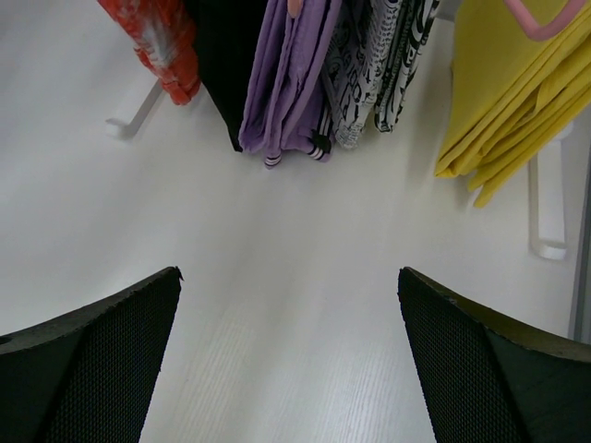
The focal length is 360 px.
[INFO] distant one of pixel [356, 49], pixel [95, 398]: pixel [356, 49]
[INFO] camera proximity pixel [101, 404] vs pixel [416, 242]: pixel [101, 404]
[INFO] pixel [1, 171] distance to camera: 18.8 in
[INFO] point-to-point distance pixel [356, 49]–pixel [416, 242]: 9.1 in
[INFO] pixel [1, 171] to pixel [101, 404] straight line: 20.9 in
